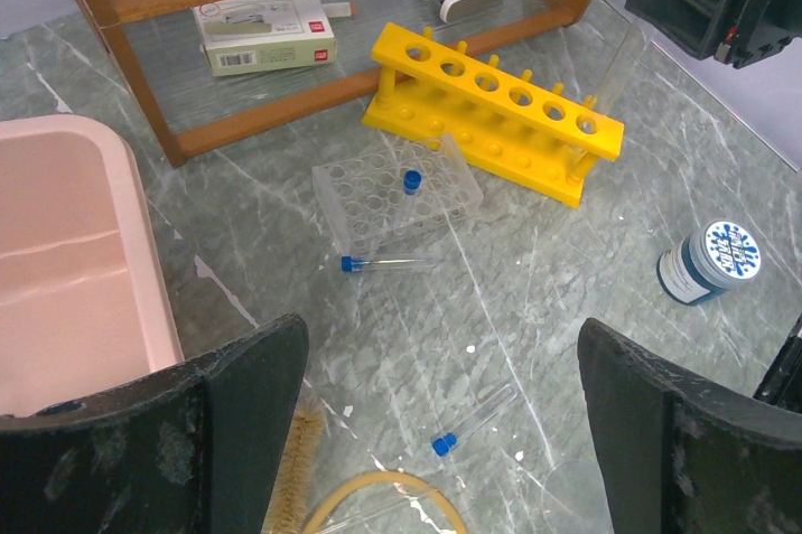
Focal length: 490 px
Prompt: Along the line the hand is pointing, how far ahead of the fingertips does the pink bin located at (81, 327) lie, in cm?
Response: 10.3 cm

Prompt: Looking at the image, is the pink bin situated on the gripper's left or right?
Response: Left

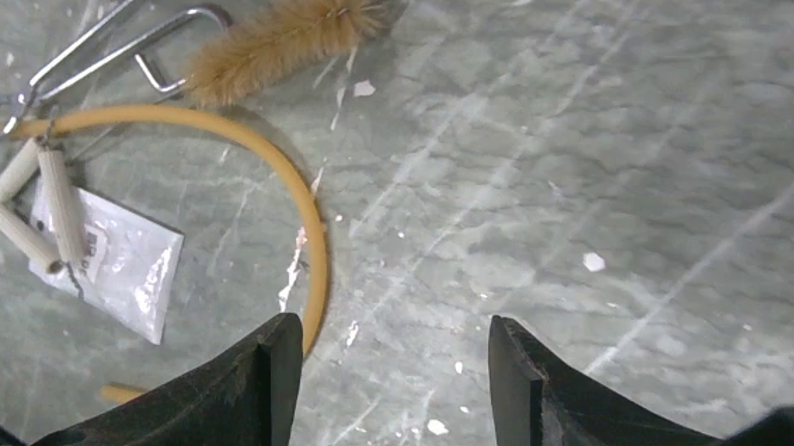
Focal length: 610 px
Prompt: Along the line the hand is pointing, how far ahead of the fingertips does the tan bristle brush lie, in cm?
Response: 12.7 cm

Prompt: Looking at the image, is the small white packet situated on the gripper's left or right?
Response: Left

